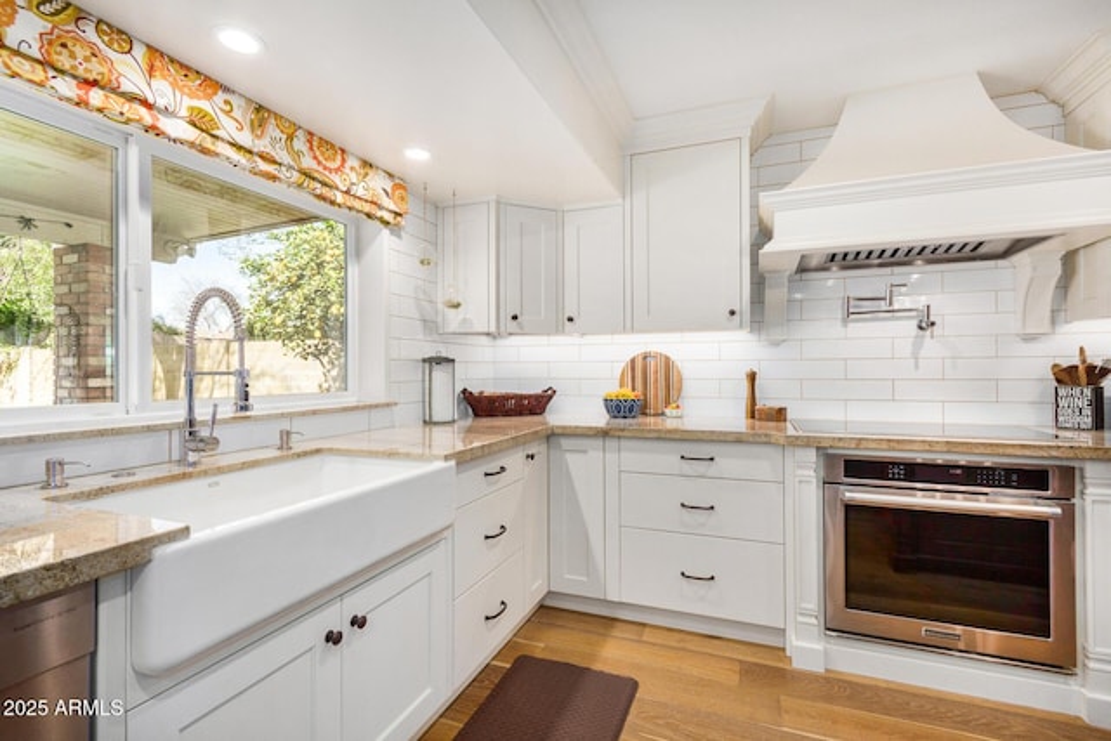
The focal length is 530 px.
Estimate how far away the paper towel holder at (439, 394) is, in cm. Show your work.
Endpoints: (439, 355), (440, 424)
Actual size ≈ 35.1 cm
Apparent size = sqrt((440 - 439)^2 + (424 - 355)^2) = 69 px
Distance = focal length * actual size / apparent size = 530 * 35.1 / 69 = 269.6 cm
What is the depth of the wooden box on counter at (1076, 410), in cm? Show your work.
Endpoints: (1053, 407), (1104, 407)
Actual size ≈ 20.8 cm
Apparent size = 1104 - 1053 = 51 px
Distance = focal length * actual size / apparent size = 530 * 20.8 / 51 = 216.2 cm
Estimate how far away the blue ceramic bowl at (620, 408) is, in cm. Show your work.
Endpoints: (604, 407), (641, 407)
Actual size ≈ 19.1 cm
Apparent size = 641 - 604 = 37 px
Distance = focal length * actual size / apparent size = 530 * 19.1 / 37 = 273.6 cm
